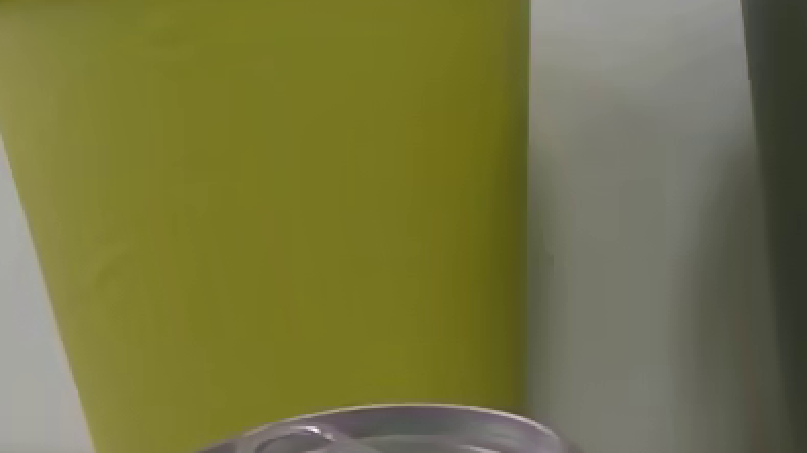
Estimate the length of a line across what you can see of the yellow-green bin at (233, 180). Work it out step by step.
Real span ~ 16.5 cm
Edges: (42, 264), (526, 106)
Span in the image = sqrt((526 - 42)**2 + (264 - 106)**2) = 509 px
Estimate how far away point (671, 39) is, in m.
0.343
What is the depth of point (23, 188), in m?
0.252
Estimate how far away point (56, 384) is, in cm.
50.8
